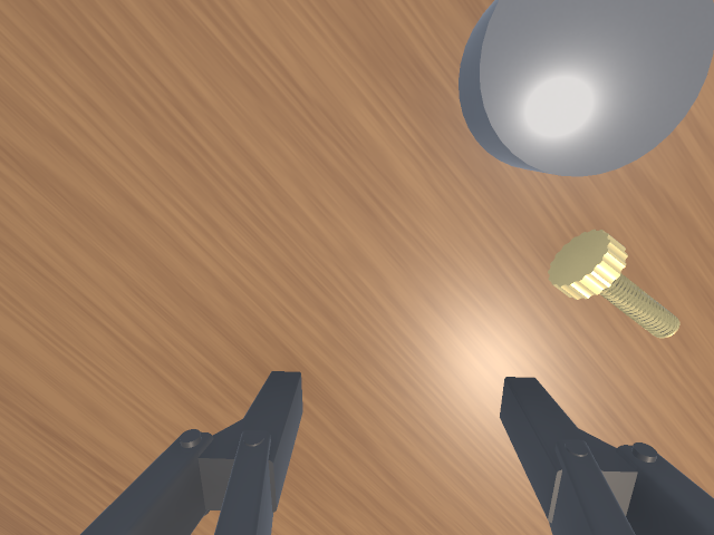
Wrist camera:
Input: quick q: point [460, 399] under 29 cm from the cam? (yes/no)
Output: yes
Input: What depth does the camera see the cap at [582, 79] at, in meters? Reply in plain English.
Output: The distance between the lens and the cap at [582, 79] is 0.083 m.
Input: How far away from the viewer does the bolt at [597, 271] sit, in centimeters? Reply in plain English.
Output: The distance between the lens and the bolt at [597, 271] is 9.9 cm.
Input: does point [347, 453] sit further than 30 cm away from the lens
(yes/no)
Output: no
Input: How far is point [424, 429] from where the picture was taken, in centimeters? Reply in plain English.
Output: The distance between the lens and point [424, 429] is 13.8 cm.
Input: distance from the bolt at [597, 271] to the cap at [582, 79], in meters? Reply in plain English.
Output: The 3D distance between the bolt at [597, 271] and the cap at [582, 79] comes to 0.046 m.
